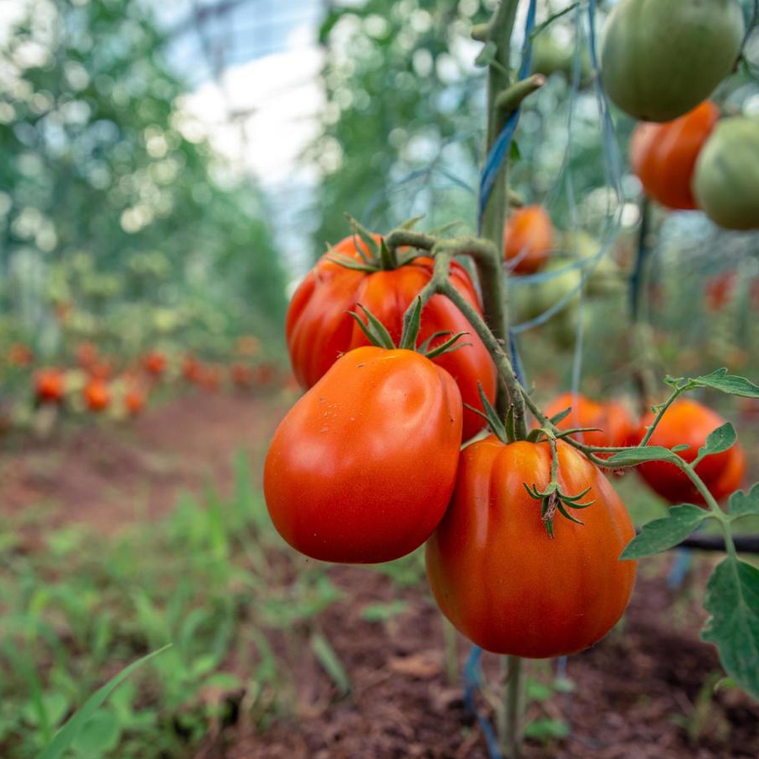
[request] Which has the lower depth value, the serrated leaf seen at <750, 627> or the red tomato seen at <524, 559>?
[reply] The serrated leaf
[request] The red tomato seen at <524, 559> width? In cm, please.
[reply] 8.7 centimetres
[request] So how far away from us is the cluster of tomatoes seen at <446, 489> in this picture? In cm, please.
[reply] 29.9 centimetres
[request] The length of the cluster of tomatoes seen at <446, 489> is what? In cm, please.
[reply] 17.6 centimetres
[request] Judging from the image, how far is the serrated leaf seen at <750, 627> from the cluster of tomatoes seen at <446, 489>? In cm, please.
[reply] 11.7 centimetres
